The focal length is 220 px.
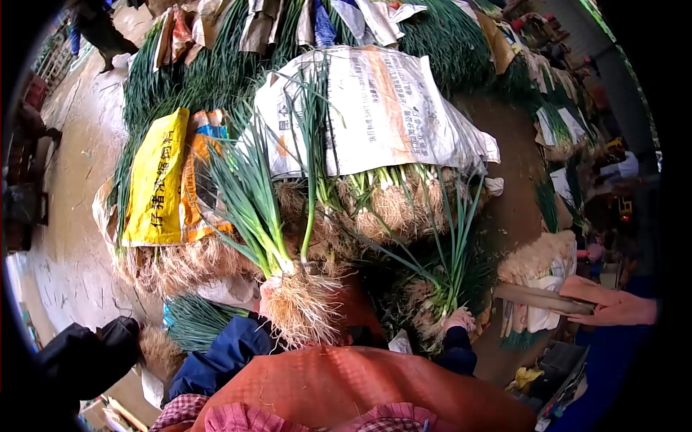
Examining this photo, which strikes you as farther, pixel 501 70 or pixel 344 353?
pixel 501 70

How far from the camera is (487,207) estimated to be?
147.0 centimetres

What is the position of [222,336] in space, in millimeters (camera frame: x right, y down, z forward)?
(-212, 241, 303)

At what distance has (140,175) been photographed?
56.7cm

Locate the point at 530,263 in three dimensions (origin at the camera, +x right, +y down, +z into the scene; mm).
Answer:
(1438, 453, 1167)

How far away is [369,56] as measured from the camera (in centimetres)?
68.2

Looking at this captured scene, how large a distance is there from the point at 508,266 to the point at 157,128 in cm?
238.1

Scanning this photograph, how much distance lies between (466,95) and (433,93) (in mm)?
1443

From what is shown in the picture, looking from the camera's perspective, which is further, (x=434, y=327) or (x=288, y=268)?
(x=434, y=327)

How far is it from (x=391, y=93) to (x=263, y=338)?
2.313 ft

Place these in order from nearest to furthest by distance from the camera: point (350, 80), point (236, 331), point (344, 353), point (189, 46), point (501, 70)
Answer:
point (344, 353) < point (236, 331) < point (350, 80) < point (189, 46) < point (501, 70)

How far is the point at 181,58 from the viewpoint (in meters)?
0.878

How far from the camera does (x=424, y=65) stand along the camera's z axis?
2.354ft

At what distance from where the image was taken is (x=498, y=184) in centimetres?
128.3

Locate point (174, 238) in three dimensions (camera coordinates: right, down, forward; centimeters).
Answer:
(-54.8, 11.5, 57.4)

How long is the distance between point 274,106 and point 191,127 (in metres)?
0.360

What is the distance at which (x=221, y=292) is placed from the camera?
100.7 cm

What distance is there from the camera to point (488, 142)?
0.792 meters

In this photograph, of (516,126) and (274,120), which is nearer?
(274,120)

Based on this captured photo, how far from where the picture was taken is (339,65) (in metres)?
0.654

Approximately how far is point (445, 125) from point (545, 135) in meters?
2.491

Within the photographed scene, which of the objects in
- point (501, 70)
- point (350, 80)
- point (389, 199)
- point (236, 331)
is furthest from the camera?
point (501, 70)

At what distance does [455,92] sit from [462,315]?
5.922 feet
